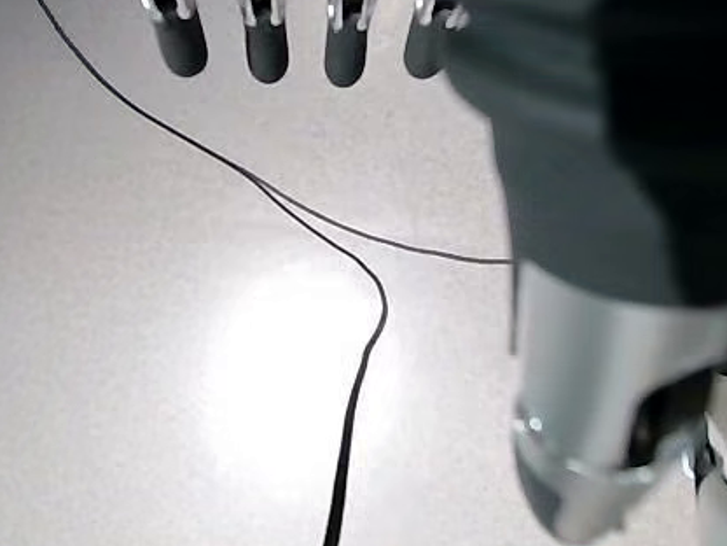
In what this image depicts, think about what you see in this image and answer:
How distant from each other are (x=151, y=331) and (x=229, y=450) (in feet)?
0.59

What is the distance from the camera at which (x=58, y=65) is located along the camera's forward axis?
740 millimetres

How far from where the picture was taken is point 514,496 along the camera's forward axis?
569mm

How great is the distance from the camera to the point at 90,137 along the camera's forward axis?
71.4 centimetres

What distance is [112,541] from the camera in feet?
2.09

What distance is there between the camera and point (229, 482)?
0.62 m

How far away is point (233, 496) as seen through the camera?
61.7cm

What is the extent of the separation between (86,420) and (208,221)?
0.30 meters

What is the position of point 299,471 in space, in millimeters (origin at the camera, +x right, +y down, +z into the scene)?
(-74, 221, 607)

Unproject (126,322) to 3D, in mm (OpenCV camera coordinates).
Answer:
(-308, 63, 669)

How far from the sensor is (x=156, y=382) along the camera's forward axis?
2.138 ft

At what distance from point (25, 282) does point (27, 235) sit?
6.7 centimetres

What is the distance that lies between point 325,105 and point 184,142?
0.20 meters

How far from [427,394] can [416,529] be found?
137 mm

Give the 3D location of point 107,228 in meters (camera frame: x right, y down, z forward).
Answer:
(-0.347, -0.062, 0.691)

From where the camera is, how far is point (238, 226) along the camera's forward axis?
658 mm

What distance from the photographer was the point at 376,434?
59.9 cm

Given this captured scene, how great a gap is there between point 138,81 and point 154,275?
0.28 meters
